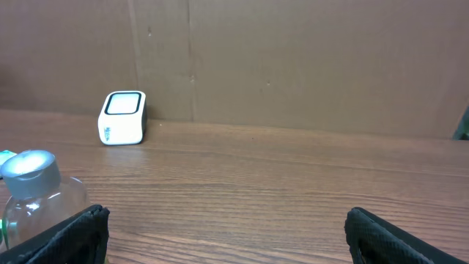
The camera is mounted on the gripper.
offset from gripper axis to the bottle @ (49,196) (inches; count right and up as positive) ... -5.5, -1.9
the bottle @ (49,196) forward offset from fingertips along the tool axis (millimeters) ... 69
